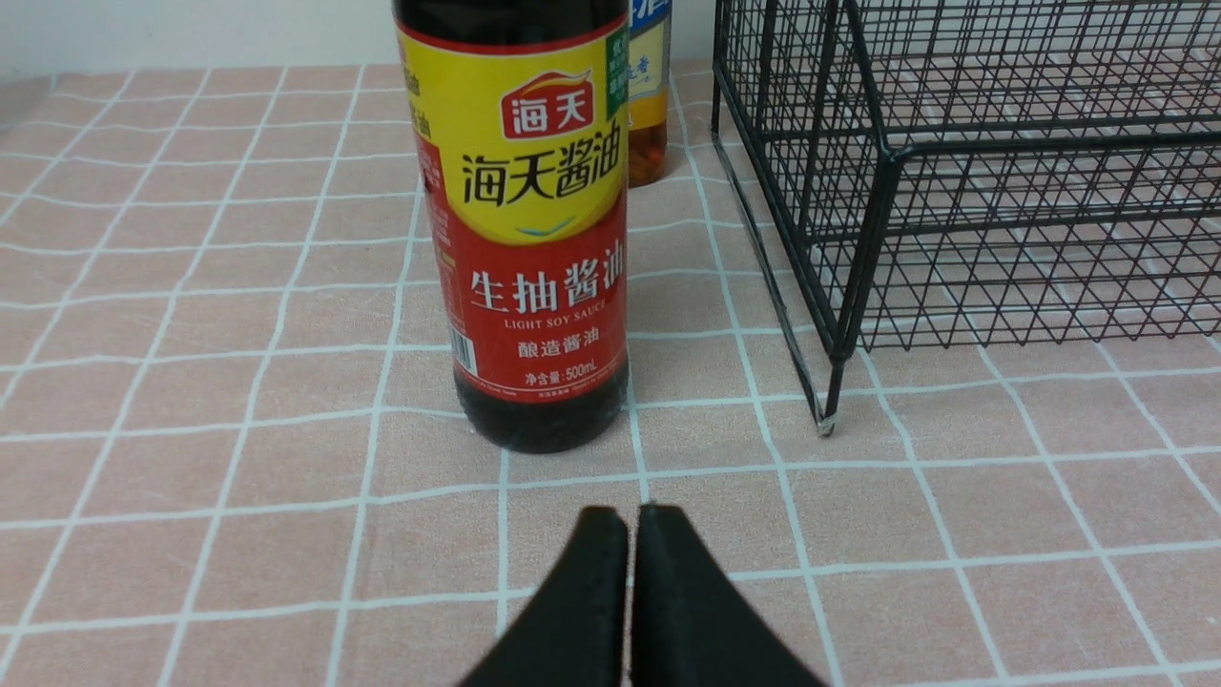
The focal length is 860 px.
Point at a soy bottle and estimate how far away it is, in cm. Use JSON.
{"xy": [524, 219], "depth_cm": 23.1}
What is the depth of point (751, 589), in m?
0.269
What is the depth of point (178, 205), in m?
0.434
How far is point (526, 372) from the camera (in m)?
0.274
